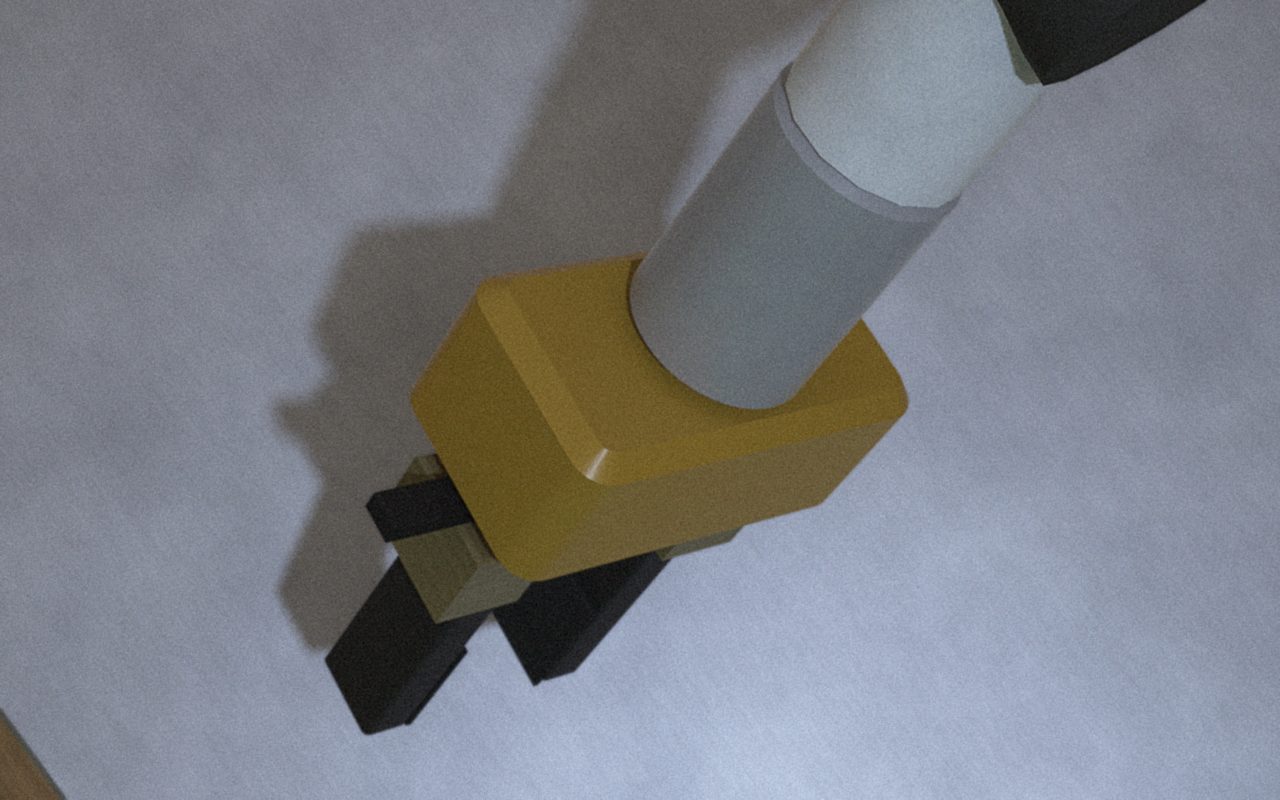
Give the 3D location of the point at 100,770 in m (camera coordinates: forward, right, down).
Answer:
(0.679, -0.161, 0.111)

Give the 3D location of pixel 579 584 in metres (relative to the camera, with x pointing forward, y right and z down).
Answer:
(0.571, -0.015, 0.046)

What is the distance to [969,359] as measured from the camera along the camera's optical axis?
0.71m

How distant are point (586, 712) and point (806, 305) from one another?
26.9 centimetres

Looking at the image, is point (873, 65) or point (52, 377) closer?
point (873, 65)

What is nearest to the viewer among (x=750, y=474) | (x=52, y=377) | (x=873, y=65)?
(x=873, y=65)

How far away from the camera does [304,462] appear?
0.69 meters

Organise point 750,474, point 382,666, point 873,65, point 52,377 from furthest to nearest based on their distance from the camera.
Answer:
point 52,377
point 382,666
point 750,474
point 873,65

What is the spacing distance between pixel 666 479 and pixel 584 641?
12.5 cm

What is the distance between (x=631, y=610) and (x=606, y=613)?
0.408ft

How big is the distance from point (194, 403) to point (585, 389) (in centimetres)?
26.7

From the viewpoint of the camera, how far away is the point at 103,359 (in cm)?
69.6

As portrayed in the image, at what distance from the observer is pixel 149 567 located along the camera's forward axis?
2.258ft

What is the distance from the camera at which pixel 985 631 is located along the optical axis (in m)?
0.70

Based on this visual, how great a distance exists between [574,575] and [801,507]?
0.07 meters

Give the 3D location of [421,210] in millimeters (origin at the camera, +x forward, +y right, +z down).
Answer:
(708, -68, -59)

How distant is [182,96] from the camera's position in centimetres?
70.9

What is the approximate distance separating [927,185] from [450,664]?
18.5 cm

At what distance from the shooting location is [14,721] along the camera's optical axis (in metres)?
0.68

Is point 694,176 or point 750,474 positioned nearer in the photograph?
point 750,474

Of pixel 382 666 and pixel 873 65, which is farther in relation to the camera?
pixel 382 666

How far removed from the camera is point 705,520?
50.0cm

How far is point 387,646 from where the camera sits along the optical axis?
0.54 meters
